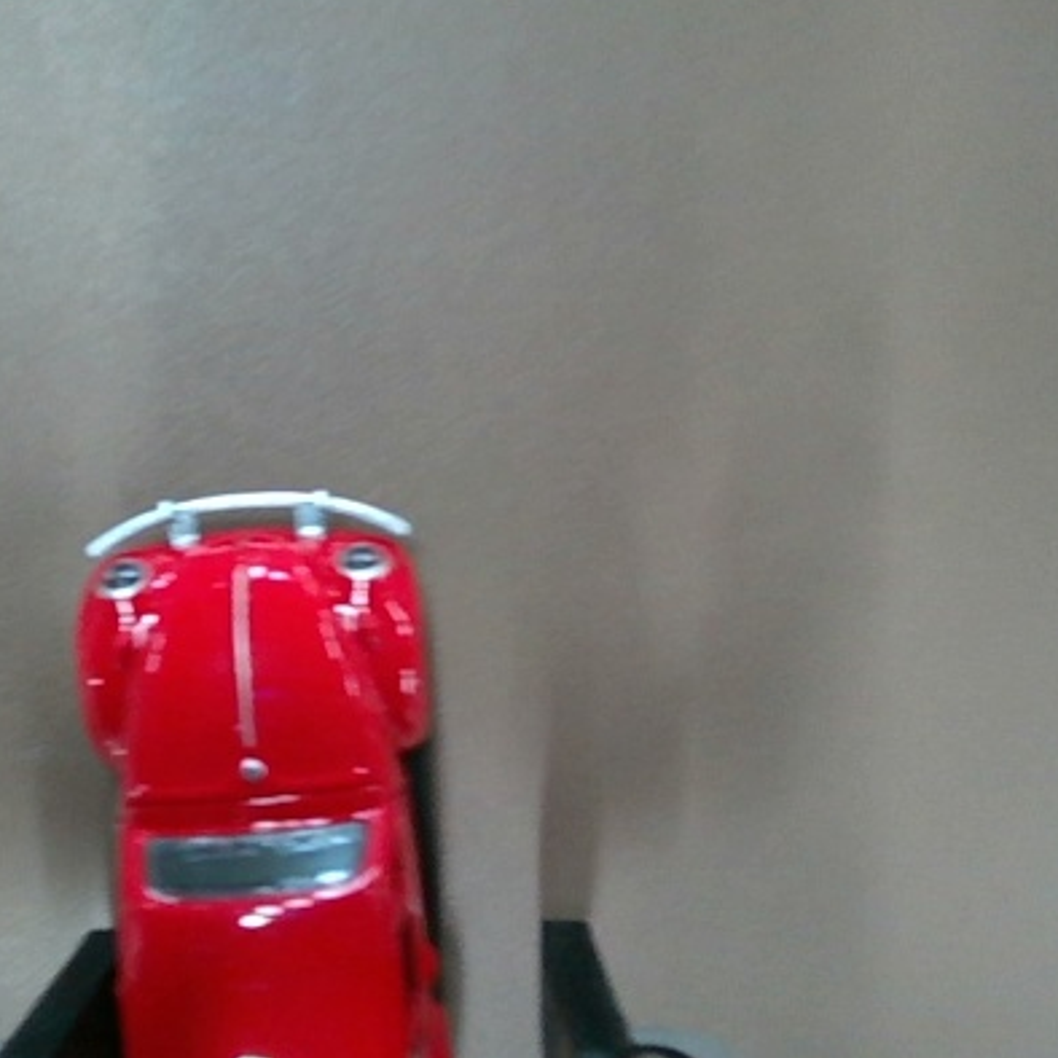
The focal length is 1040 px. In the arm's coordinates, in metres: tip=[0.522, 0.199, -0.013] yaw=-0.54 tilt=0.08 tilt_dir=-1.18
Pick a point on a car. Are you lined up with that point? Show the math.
Car: pixel (253, 680)
Spot straight below the gripper: (343, 971)
Error right in the image: about -0.010 m
Error up in the image: about 0.055 m
Image right, in the arm's axes = (cos(yaw), sin(yaw)) = (cos(-0.54), sin(-0.54)) = (0.858, -0.514)
Image up, in the arm's axes = (-sin(yaw), cos(yaw)) = (0.514, 0.858)
Move = error right * image right + error up * image up = -0.010 * (0.858, -0.514) + 0.055 * (0.514, 0.858) = (0.020, 0.052) m
Goal = tip + move = (0.522, 0.199) + (0.020, 0.052) = (0.542, 0.251) m
Length of the move = sqrt(0.020^2 + 0.052^2) = 0.056 m
Lined up (within 0.02 m)? 0.056 >= 0.02, so no
